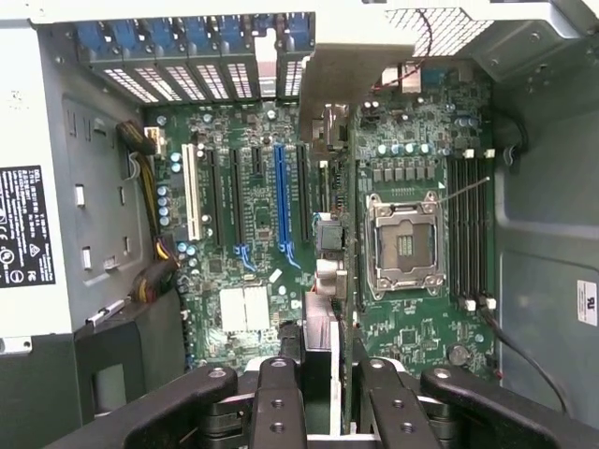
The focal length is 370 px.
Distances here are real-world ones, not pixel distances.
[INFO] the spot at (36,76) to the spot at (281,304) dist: 25.1 centimeters
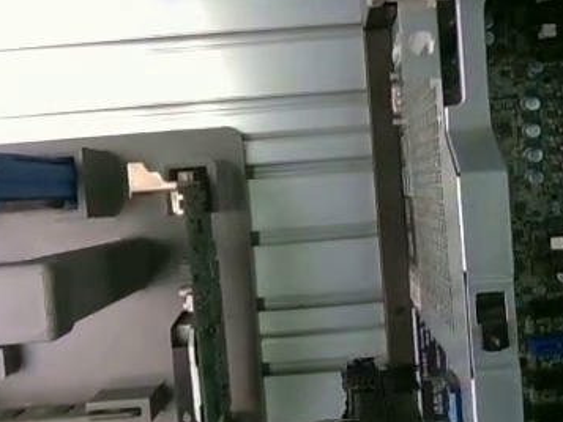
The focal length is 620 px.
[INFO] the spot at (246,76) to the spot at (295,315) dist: 14.4 centimeters
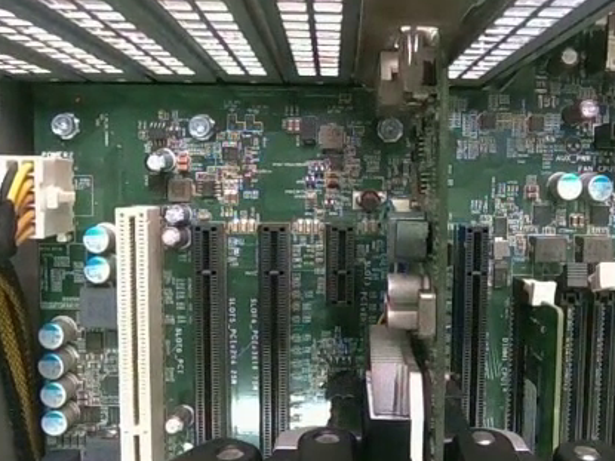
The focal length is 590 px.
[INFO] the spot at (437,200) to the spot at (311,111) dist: 7.4 centimeters
